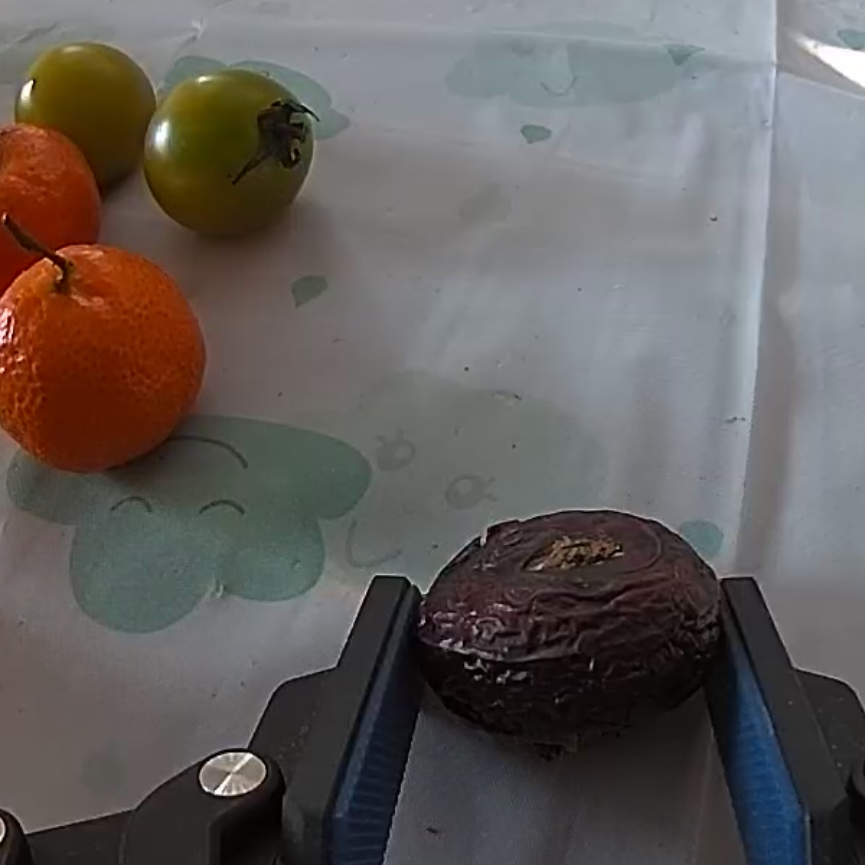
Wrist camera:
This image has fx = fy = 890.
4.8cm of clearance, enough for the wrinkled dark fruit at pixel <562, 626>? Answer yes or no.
yes
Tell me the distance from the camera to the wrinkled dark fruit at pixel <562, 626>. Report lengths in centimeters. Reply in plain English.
The scene depth at the wrinkled dark fruit at pixel <562, 626> is 10.1cm.
